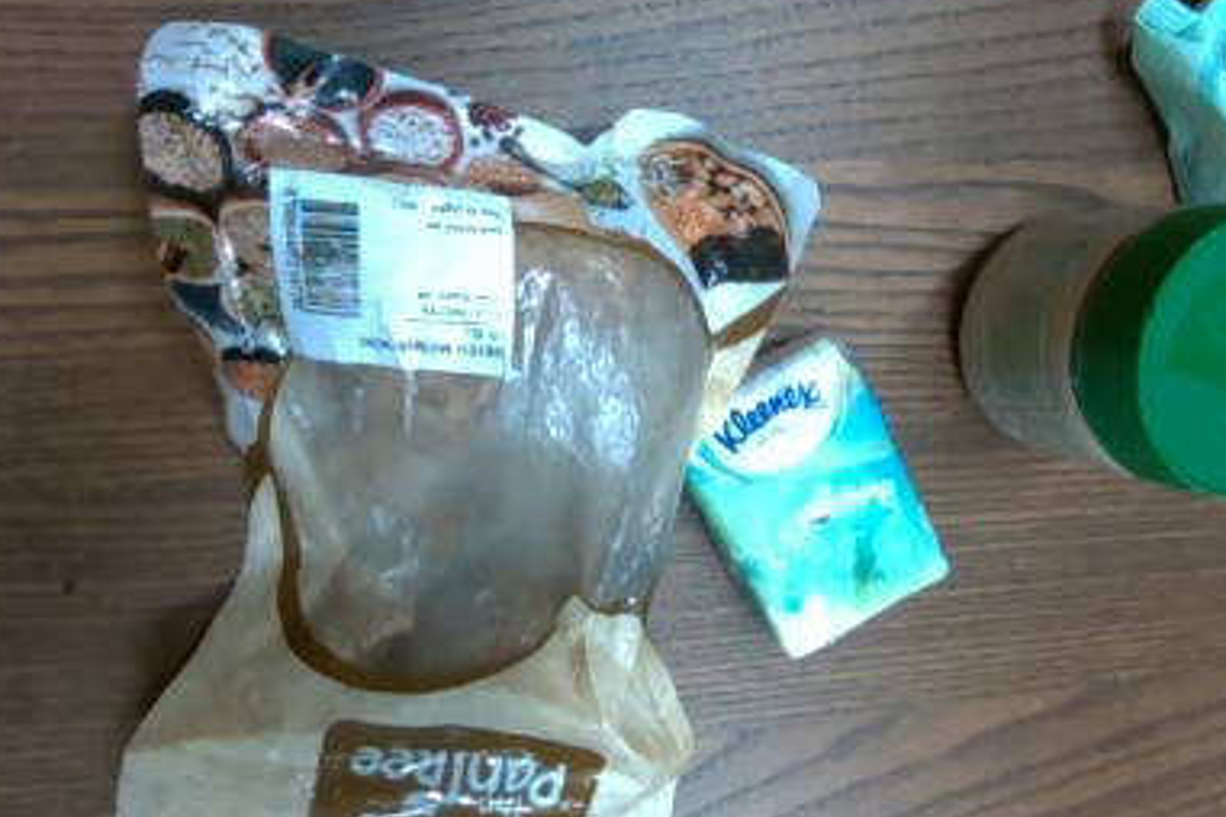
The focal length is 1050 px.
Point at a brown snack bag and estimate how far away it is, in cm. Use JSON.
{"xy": [477, 287], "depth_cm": 22.0}
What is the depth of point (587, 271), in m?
0.230
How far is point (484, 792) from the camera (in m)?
0.260
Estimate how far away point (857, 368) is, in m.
0.301
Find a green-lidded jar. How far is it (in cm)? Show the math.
Location: (1172, 326)
Edges: (1172, 210), (1172, 484)
Apparent size = 484 − 210 = 274 px
Actual size ≈ 6.2 cm
Distance from the camera = focal length × actual size ÷ apparent size = 1050 × 6.2 ÷ 274 = 23.8 cm
